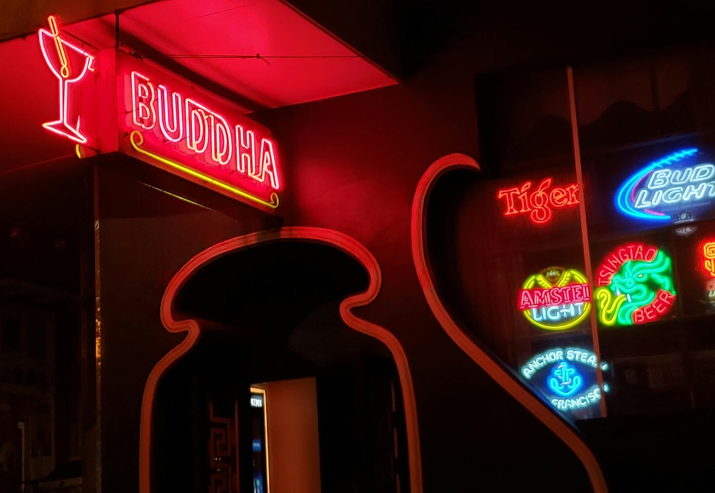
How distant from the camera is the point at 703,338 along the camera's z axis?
22.0ft

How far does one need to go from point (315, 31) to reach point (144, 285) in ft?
10.3

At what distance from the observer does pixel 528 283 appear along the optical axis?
734 cm

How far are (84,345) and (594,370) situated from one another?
22.9 feet

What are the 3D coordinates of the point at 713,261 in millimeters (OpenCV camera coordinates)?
(2627, 114, 6742)

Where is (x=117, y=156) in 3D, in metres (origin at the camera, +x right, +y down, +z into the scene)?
(-1.61, -0.60, 6.13)

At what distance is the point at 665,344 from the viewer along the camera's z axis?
6.76 m

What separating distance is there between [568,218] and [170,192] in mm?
3117

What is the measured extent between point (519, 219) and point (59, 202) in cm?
521

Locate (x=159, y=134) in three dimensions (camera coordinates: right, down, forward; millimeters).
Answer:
(-1400, -790, 6449)

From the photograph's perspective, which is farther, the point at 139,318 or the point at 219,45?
the point at 139,318

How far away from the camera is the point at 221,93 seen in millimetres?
8008

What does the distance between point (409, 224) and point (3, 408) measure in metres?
10.7

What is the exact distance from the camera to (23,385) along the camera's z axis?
51.6ft

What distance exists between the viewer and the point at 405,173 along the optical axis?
7.69m

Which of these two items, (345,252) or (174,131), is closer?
(174,131)

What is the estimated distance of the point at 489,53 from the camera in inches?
298

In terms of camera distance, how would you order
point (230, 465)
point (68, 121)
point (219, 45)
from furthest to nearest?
point (230, 465)
point (219, 45)
point (68, 121)

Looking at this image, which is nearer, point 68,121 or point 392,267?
point 68,121

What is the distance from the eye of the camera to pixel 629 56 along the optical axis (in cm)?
738

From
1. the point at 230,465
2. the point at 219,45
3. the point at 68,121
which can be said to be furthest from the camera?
the point at 230,465

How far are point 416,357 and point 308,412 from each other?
6.63ft

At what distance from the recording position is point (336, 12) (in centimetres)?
697
